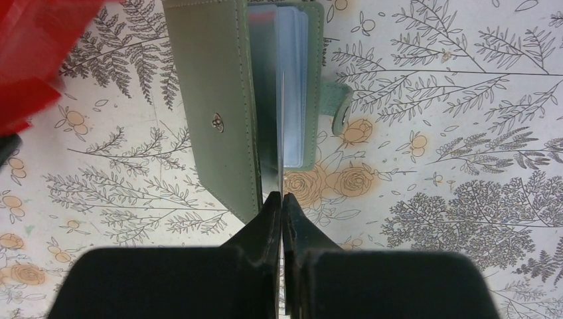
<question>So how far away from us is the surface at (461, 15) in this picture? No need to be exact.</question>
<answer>~16 centimeters.</answer>
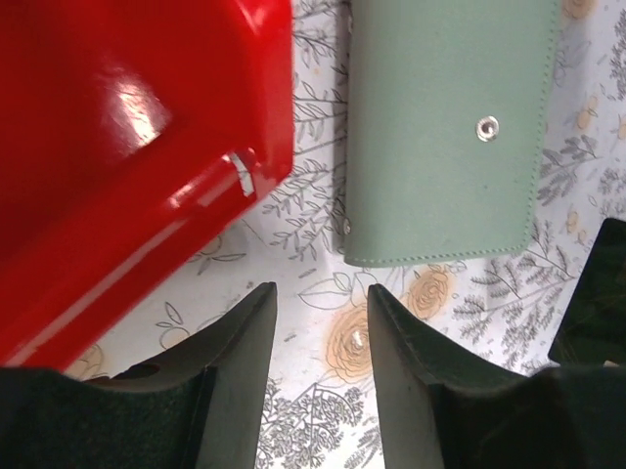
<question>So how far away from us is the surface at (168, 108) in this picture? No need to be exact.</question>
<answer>~13 centimeters.</answer>
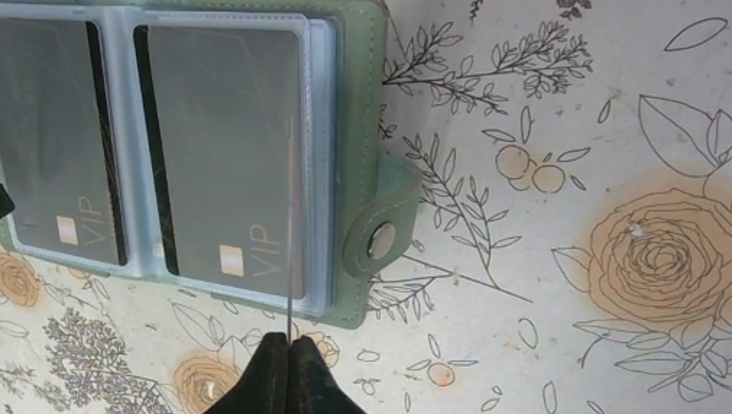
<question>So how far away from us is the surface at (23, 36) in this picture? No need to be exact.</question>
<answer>~20 centimeters.</answer>
